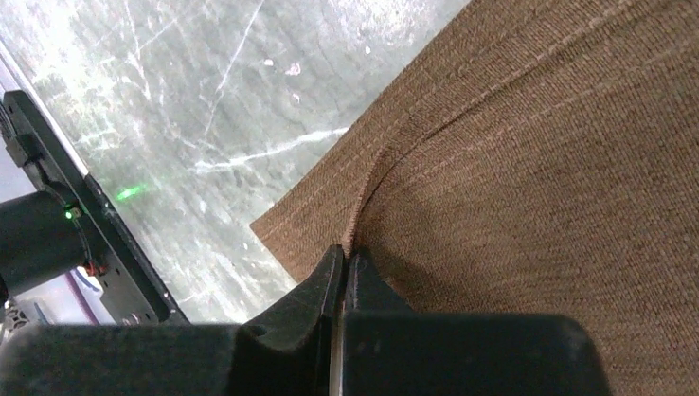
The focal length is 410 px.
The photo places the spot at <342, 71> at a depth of 0.14 m.
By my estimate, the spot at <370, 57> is 0.13 m from the camera.
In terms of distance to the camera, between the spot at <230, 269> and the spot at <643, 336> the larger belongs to the spot at <230, 269>.
